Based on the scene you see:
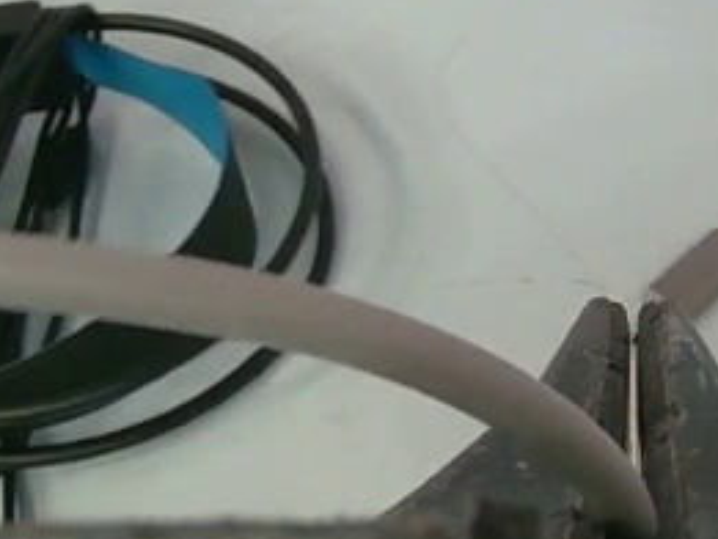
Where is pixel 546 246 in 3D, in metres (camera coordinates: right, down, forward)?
(0.063, -0.008, 0.397)

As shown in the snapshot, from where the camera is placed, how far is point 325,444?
37.3 centimetres

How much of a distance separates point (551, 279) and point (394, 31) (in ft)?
0.494

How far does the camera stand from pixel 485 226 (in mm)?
410

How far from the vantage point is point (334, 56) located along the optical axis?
48.8 cm

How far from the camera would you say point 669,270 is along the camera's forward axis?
37.5 centimetres

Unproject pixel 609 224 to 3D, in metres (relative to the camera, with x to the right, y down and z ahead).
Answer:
(0.085, -0.015, 0.396)

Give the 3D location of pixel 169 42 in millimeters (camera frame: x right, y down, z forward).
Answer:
(-76, -95, 520)

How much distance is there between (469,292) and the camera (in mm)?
393

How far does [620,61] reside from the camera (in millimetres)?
445

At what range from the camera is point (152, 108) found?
49.2 centimetres

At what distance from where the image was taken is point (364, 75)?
1.565 ft

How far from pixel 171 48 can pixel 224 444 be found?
0.202 m

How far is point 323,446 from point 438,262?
74 mm

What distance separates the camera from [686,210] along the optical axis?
0.391 metres
